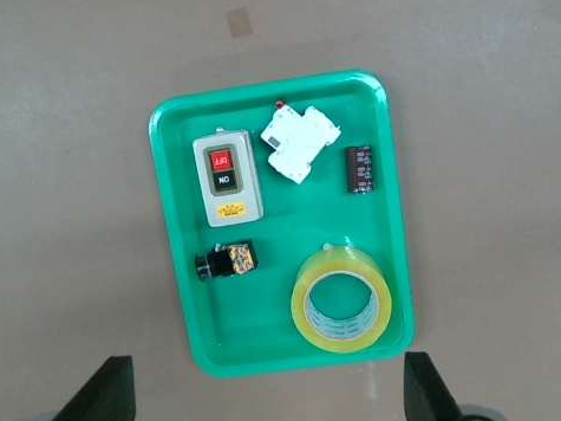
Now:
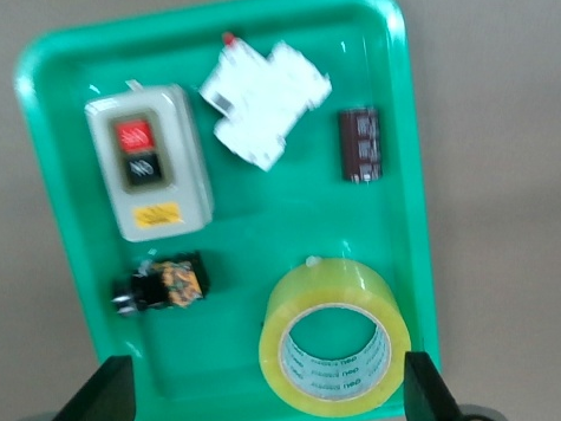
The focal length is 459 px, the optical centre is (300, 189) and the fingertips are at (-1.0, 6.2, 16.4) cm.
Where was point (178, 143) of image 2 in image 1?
[247, 165]
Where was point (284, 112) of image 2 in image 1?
[311, 148]
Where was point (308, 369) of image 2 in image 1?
[323, 322]
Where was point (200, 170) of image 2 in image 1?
[257, 184]
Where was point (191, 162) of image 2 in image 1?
[253, 178]
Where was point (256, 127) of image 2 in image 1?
[294, 156]
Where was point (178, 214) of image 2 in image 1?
[244, 209]
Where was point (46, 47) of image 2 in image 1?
[168, 106]
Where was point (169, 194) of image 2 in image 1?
[239, 196]
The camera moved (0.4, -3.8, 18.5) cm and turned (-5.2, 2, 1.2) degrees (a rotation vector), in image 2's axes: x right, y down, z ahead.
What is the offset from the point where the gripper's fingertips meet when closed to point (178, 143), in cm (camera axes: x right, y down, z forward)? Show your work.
In image 1: (247, 165)
Lens distortion: small
With the camera's turn undone = (247, 165) rotated by (5.2, -2, -1.2) degrees = (229, 124)
Parallax in x = 229 - 178 = 51 px
Pixels from centre = 229 - 300 = -71 px
Depth = (focal length × move right - pixels from centre × move ahead) / parallax = (459 × 0.4 - (-71) × 18.5) / 51 = (183.6 - (-1313.5)) / 51 = 1497.1 / 51 = 29.4 cm
Right of the camera = (x - centre x) × depth / focal length = (178 - 300) × 29.4 / 459 = -7.8 cm
Down from the camera = (y - centre y) × depth / focal length = (143 - 189) × 29.4 / 459 = -2.9 cm
From the fingertips = (right, down, depth) - fingertips = (-7.8, -2.9, 29.4) - (-1.0, 6.2, 16.4) = (-6.8, -9.1, 13.0) cm
Between the fingers? no
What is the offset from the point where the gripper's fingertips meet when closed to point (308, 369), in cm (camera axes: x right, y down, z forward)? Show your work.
In image 1: (323, 322)
Lens distortion: small
With the camera's turn undone = (323, 322) rotated by (5.2, -2, -1.2) degrees = (309, 277)
Parallax in y = 277 - 369 = -92 px
Pixels from centre = 277 - 189 = 88 px
Depth = (focal length × move down - pixels from centre × move ahead) / parallax = (459 × (-3.8) - 88 × 18.5) / (-92) = (-1744.2 - 1628) / (-92) = -3372.2 / (-92) = 36.7 cm
Right of the camera = (x - centre x) × depth / focal length = (308 - 300) × 36.7 / 459 = 0.6 cm
Down from the camera = (y - centre y) × depth / focal length = (369 - 189) × 36.7 / 459 = 14.4 cm
From the fingertips = (right, down, depth) - fingertips = (0.6, 14.4, 36.7) - (-1.0, 6.2, 16.4) = (1.6, 8.2, 20.3) cm
Between the fingers? no
